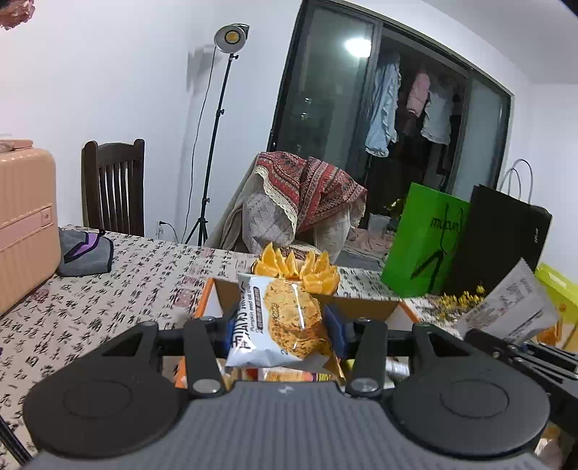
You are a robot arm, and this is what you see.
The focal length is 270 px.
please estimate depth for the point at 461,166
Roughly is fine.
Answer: approx. 215 cm
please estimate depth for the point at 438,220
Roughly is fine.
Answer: approx. 56 cm
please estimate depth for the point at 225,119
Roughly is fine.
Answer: approx. 162 cm
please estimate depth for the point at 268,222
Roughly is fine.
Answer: approx. 113 cm
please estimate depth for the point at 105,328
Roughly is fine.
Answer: approx. 32 cm
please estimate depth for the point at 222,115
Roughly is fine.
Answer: approx. 160 cm
